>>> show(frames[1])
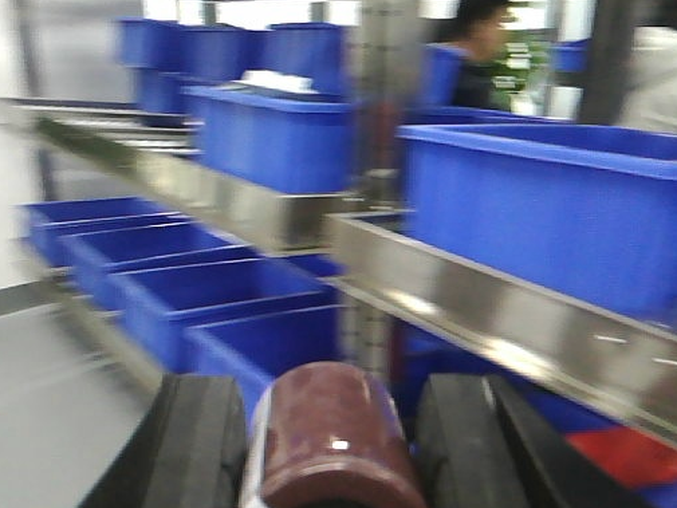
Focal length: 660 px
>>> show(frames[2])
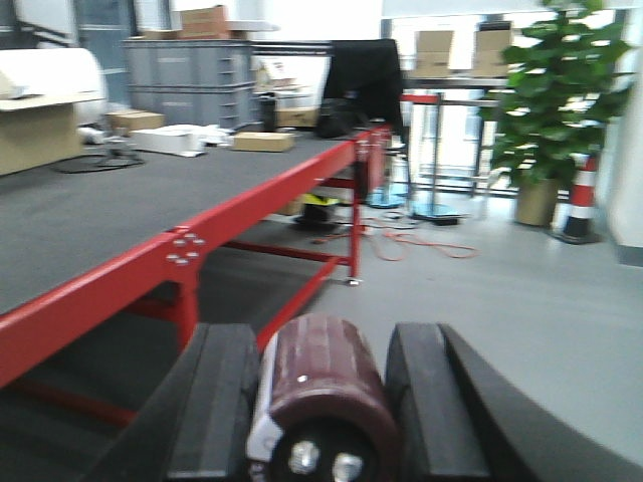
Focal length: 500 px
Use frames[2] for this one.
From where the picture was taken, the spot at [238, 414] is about 9 cm away.
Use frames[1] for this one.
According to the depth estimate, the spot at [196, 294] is 176 cm from the camera.
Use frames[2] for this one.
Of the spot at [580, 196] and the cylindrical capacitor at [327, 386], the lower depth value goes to the cylindrical capacitor at [327, 386].
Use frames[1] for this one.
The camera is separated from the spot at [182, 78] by 219 cm.
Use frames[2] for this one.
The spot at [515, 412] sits 8 cm from the camera.
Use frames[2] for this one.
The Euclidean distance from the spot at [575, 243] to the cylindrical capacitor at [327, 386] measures 319 cm.
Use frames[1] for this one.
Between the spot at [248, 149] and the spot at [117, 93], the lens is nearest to the spot at [248, 149].
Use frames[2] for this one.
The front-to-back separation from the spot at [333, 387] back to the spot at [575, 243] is 283 cm.
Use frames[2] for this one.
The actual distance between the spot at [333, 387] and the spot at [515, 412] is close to 3 cm.
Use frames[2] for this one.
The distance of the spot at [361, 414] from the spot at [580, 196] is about 316 cm.
